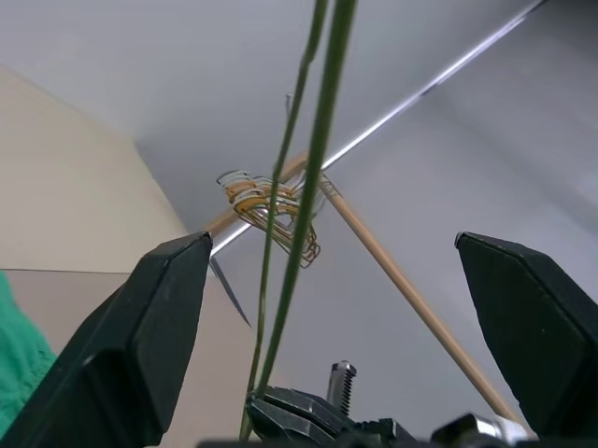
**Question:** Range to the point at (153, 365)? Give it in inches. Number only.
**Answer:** 2.6

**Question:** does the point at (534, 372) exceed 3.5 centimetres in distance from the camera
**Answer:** Yes.

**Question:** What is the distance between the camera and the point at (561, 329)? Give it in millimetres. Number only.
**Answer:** 66

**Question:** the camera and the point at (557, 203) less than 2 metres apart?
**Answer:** Yes.

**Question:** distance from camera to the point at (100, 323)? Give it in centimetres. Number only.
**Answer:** 6.3

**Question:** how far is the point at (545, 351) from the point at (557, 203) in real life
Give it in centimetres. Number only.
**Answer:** 128.6

